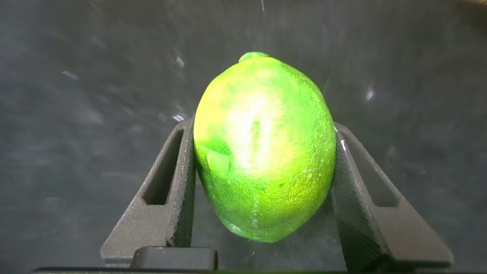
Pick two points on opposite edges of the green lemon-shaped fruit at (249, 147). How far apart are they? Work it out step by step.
Real size ~ 5.6 cm
Edges: (195, 147), (335, 147)
Size in the image = 335 - 195 = 140 px
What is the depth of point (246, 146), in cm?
8.6
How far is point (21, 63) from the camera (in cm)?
16.8
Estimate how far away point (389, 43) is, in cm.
14.7
